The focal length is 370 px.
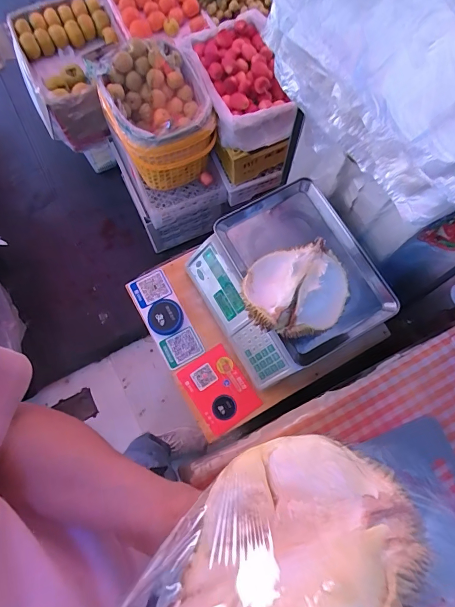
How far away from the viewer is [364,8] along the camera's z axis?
34.7cm

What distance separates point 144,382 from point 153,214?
654 millimetres

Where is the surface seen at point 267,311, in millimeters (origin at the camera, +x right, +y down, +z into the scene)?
(65, 13, 609)

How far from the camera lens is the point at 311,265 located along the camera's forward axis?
0.648 meters

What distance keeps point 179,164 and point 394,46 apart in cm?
86.3

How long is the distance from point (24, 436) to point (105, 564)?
0.522ft

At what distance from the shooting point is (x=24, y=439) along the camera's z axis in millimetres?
346

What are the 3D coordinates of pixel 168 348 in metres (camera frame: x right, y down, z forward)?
(-0.131, 0.100, 0.828)

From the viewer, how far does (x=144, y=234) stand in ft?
5.324

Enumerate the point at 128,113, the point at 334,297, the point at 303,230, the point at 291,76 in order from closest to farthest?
1. the point at 291,76
2. the point at 334,297
3. the point at 303,230
4. the point at 128,113

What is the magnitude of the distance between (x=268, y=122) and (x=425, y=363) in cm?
79.8

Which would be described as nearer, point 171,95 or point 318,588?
point 318,588

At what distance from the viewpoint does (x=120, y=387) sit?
4.846ft

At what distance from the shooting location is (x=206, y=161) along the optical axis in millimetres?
1183

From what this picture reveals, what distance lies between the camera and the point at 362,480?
257mm

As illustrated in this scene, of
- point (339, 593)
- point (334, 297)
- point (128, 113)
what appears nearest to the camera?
point (339, 593)

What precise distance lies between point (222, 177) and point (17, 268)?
88.1 cm

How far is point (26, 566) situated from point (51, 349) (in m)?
1.279

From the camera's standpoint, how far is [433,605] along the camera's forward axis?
1.781ft

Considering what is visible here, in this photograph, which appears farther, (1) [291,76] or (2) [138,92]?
(2) [138,92]

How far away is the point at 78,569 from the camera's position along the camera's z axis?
34.2 centimetres

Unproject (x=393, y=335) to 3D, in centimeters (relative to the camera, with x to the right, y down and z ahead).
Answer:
(37.1, 7.3, 83.3)

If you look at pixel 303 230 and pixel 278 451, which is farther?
pixel 303 230
